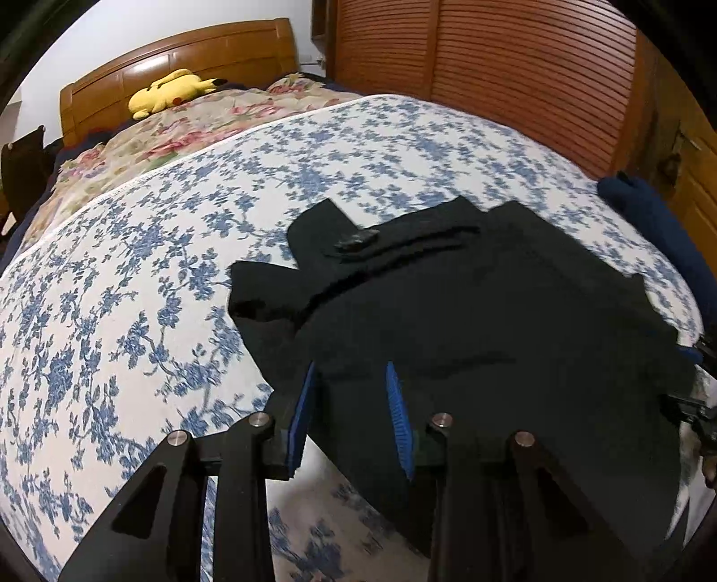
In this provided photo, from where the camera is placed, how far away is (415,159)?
1.164ft

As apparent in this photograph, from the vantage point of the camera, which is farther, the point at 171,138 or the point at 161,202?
the point at 171,138

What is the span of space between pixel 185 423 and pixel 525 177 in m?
0.50

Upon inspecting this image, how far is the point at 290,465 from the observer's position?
6.5 cm

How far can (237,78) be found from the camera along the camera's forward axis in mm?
1002

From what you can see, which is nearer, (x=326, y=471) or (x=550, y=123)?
(x=326, y=471)

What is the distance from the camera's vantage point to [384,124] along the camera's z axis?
445 millimetres

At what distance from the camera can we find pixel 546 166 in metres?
0.35

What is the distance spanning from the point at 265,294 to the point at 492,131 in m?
0.54

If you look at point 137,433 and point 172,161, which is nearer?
point 137,433

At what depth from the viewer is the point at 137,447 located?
113 mm

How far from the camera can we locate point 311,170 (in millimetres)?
334

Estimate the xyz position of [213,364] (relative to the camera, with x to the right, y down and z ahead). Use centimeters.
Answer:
(-8.8, 3.9, 15.9)

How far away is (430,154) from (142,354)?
43.4 cm

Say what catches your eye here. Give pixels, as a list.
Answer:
- wooden headboard [179,58]
- floral bedspread [112,291]
- yellow plush toy [172,91]

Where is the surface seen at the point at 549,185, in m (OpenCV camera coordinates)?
(0.311, -0.185, 0.323)

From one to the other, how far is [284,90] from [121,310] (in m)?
1.34

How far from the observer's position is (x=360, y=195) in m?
0.29
